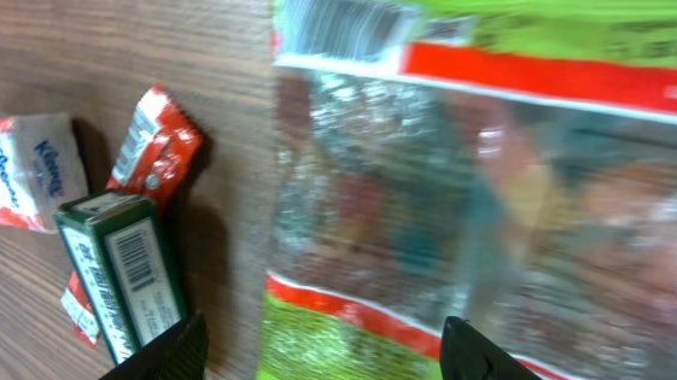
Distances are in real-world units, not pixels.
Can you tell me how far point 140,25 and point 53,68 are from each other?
62 mm

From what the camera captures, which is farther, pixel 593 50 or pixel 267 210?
pixel 267 210

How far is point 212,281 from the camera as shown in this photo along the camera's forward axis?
0.169m

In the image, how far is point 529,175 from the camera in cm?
9.7

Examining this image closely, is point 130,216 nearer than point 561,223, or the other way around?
point 561,223

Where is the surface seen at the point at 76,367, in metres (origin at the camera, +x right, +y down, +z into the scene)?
(-0.167, 0.113, 0.241)

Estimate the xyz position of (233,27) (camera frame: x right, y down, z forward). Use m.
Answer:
(-0.036, -0.056, 0.133)

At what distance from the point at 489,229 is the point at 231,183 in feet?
0.309

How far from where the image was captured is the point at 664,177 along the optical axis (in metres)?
0.091

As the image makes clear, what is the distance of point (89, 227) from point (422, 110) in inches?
4.60

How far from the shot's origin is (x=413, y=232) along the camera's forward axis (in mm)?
111

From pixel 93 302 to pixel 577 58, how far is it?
0.183 meters

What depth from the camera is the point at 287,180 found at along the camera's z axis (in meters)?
0.132

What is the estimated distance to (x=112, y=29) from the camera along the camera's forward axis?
0.510 ft

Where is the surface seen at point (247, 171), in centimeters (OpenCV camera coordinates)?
(-3.4, -0.7, 14.6)

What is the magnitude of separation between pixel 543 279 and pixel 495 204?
0.025 metres

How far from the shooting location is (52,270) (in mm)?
222

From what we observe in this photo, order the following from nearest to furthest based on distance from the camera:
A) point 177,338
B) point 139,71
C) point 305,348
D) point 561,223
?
point 177,338, point 561,223, point 305,348, point 139,71

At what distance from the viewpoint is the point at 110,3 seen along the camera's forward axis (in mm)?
152

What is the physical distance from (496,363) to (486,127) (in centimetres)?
5.2

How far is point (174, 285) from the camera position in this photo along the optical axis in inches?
6.20

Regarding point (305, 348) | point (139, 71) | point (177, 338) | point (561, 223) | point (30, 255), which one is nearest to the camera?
point (177, 338)

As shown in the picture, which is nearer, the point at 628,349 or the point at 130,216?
the point at 628,349
